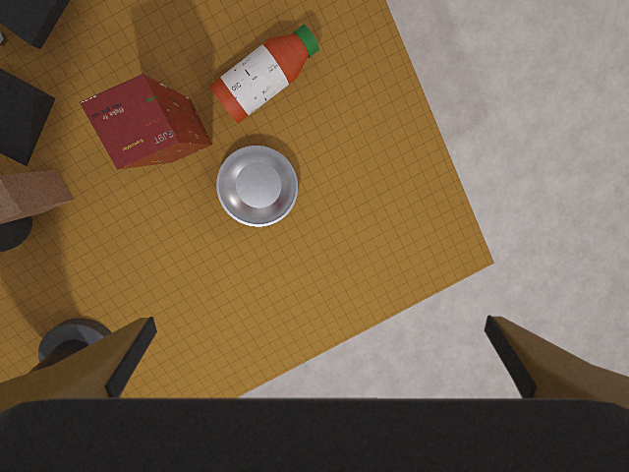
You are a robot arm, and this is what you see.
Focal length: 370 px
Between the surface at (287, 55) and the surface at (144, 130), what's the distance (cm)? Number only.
17.4
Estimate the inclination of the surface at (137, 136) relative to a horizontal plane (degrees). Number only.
0
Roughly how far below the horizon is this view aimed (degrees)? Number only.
76
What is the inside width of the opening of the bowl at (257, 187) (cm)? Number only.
8.9
